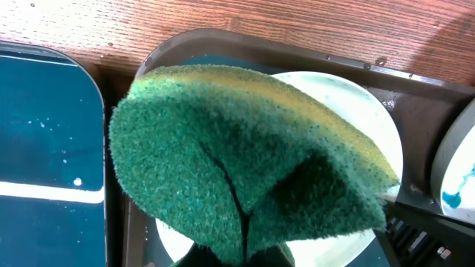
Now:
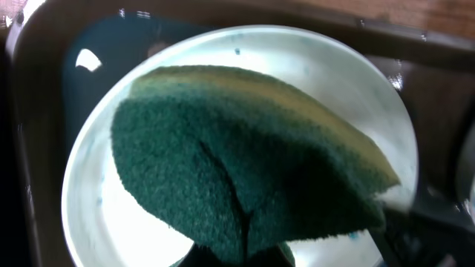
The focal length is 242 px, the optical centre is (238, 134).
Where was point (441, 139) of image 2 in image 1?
[422, 148]
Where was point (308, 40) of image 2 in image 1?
[330, 78]
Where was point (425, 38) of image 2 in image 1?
[411, 76]
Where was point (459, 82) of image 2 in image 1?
[435, 107]
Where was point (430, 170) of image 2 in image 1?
[412, 171]
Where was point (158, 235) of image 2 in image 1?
hidden
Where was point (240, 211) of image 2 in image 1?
on the gripper
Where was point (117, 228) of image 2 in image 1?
hidden
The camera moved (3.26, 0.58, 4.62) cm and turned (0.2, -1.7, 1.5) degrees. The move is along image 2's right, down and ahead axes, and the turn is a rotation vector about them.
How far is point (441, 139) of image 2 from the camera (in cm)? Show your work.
Same point in image 1: (422, 148)
Lens distortion: small
Corrected for the turn = (422, 148) rotated by (-0.2, 1.7, -1.5) degrees = (434, 144)
Disparity in x = 434 - 441 = -7 px, too small to triangulate
Depth by eye ~ 15.8 cm
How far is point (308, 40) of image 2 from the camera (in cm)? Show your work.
Same point in image 1: (330, 78)
Lens distortion: small
Corrected for the turn = (330, 78) rotated by (-0.2, 1.7, -1.5) degrees = (337, 76)
Disparity in y = 76 - 40 = 36 px
Pixels from centre = 76 - 134 = -58 px
Depth = (focal length * move down - pixels from centre * move ahead) / disparity = (242 * 0.58 - (-58) * 4.62) / 36 = (140.36 - (-267.96)) / 36 = 408.32 / 36 = 11.3 cm
